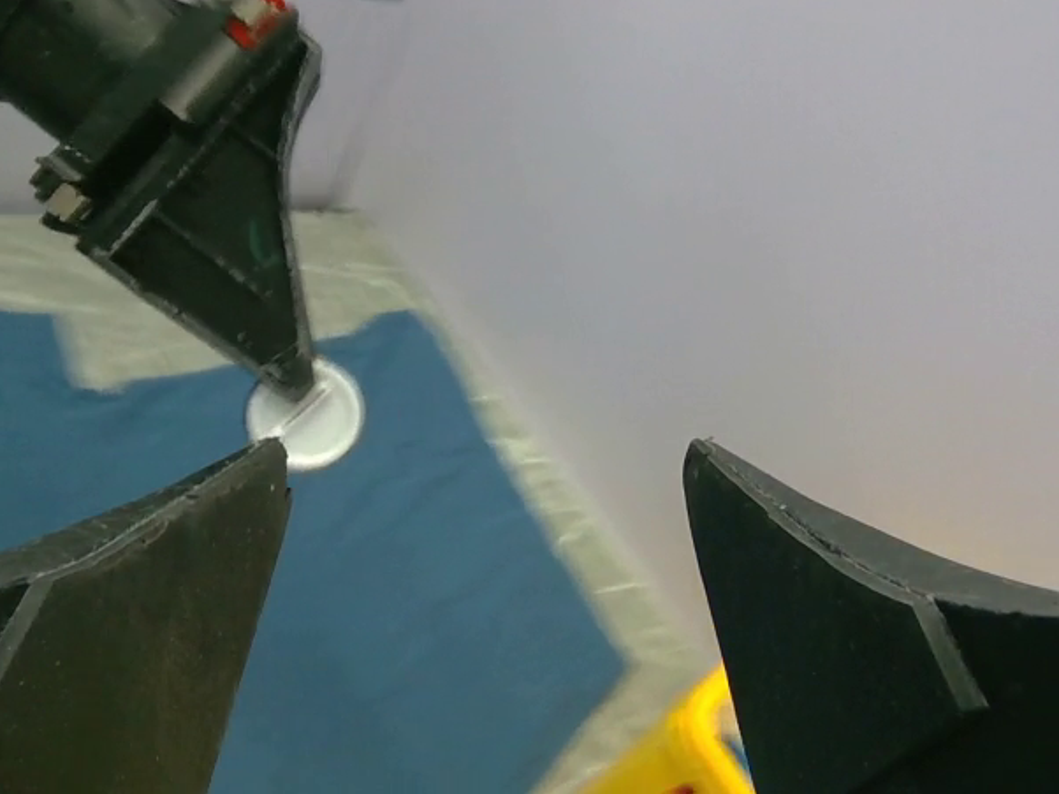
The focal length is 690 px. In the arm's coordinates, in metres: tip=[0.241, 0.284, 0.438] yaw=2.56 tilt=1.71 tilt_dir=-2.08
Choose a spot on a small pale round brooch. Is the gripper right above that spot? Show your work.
Small pale round brooch: pixel (312, 425)
Going straight down, the gripper lands: below the picture
Offset right in the picture ≈ -0.026 m
Offset up in the picture ≈ 0.082 m
Picture right, in the arm's axes = (cos(yaw), sin(yaw)) = (cos(2.56), sin(2.56)) = (-0.836, 0.549)
Picture up, in the arm's axes = (-sin(yaw), cos(yaw)) = (-0.549, -0.836)
Move = offset right × picture right + offset up × picture up = -0.026 × (-0.836, 0.549) + 0.082 × (-0.549, -0.836) = (-0.023, -0.083) m
Goal = tip + move = (0.241, 0.284) + (-0.023, -0.083) = (0.218, 0.201) m
Distance to move = √((-0.023)² + (-0.083)²) = 0.086 m
Lined up (within 0.02 m)? 0.086 ≥ 0.02, so no
